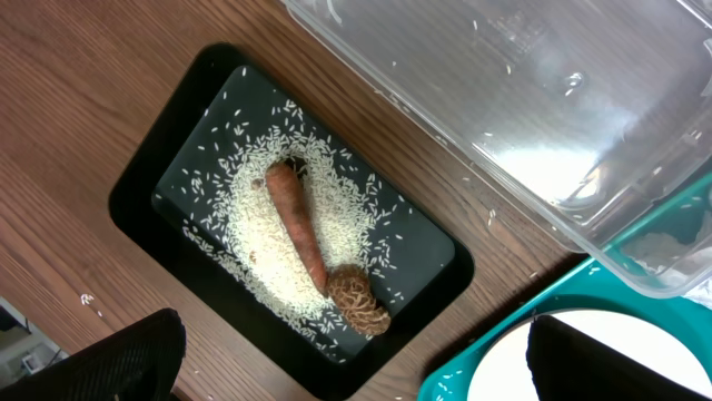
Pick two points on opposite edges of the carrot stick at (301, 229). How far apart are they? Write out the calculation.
Actual span ≈ 11.5 cm
Edges: (274, 164), (325, 286)
Apparent span = √((325 − 274)² + (286 − 164)²) = 132 px
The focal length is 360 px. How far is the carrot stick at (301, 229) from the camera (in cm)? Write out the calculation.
Distance = focal length × actual span / apparent span = 360 × 11.5 / 132 = 31.4 cm
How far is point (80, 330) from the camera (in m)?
0.391
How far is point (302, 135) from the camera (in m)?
0.308
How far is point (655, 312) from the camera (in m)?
0.293
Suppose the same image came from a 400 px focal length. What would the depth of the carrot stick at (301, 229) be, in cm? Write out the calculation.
Distance = focal length × actual span / apparent span = 400 × 11.5 / 132 = 34.8 cm
